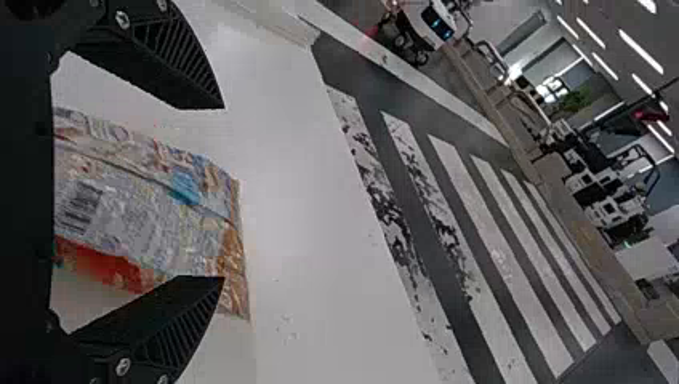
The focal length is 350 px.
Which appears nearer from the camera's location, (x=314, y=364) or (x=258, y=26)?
(x=314, y=364)

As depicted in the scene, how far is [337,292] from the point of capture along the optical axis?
413 mm

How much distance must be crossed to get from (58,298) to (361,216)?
1.216 feet

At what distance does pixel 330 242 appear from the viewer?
45.5 centimetres

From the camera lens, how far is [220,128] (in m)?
0.43

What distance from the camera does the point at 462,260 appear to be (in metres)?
2.44

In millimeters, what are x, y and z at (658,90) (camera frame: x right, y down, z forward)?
(4506, -1440, 4957)

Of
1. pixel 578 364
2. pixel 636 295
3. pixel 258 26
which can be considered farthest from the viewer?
pixel 636 295

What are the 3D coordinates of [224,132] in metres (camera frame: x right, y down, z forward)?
(-0.150, -0.073, 0.435)

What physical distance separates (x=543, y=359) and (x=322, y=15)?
3.42 m

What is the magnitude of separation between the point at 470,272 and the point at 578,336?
5.612 ft

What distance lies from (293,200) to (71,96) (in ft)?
0.82

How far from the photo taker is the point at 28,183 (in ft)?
0.34

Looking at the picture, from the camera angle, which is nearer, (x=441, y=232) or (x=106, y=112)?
(x=106, y=112)

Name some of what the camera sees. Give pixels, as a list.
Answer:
- bag (148,204)

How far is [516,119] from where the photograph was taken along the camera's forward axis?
7.93m

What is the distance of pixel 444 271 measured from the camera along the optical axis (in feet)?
7.18

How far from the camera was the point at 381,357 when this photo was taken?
403 mm
